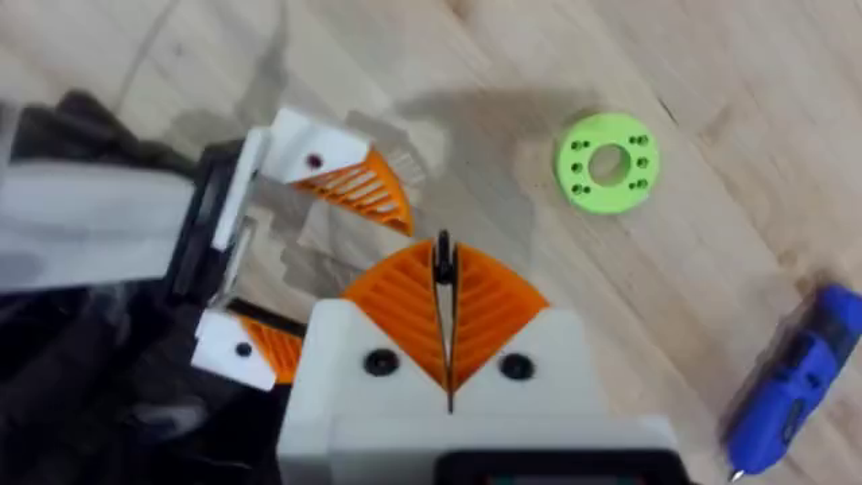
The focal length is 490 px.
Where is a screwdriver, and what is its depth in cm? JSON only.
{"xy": [788, 395], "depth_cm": 46.9}
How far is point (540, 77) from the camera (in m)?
0.43
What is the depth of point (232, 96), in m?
0.44
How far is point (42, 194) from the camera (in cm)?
19.7
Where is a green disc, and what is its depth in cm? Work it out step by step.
Location: (609, 128)
Opposite edges: (556, 163), (659, 163)
Span in the image = 659 - 556 = 103 px
True span ≈ 9.0 cm
Distance from the camera = focal length * true span / span in the image = 490 * 9.0 / 103 = 42.8 cm
